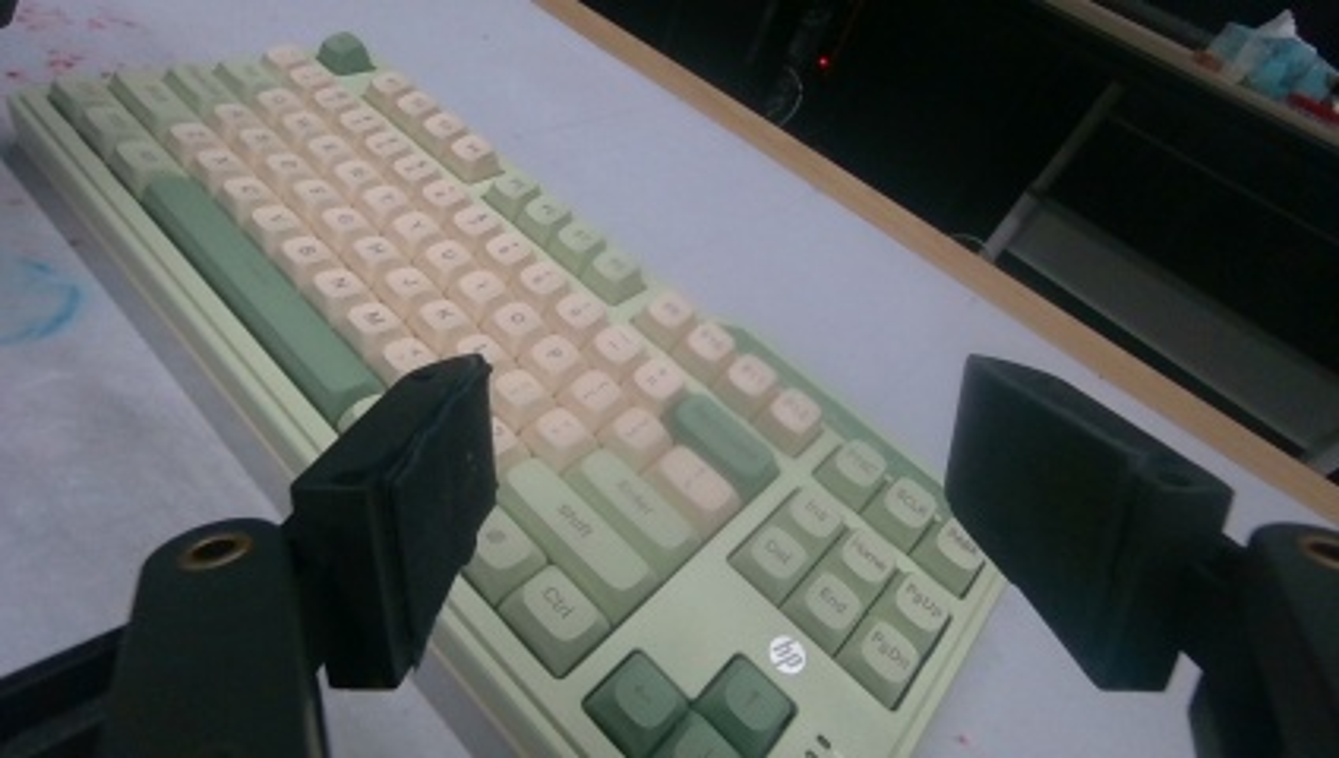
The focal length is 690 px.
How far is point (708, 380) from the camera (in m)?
0.235
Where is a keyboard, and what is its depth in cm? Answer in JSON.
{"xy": [727, 589], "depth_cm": 18.9}
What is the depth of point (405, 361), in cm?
20.4
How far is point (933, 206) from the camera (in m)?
1.607
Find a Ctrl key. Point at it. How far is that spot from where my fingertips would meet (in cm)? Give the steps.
Where the fingertips would meet: pixel (722, 418), depth ≈ 11.2 cm
Ctrl key: pixel (551, 614), depth ≈ 16.5 cm
Ahead = object depth - fingertip depth = 16.5 - 11.2 = 5.3 cm
Right of the fingertips ≈ -3.7 cm
Down from the fingertips ≈ 5.0 cm
Distance = √(ahead² + right² + down²) = √(5.3² + (-3.7)² + 5.0²) = 8.2 cm
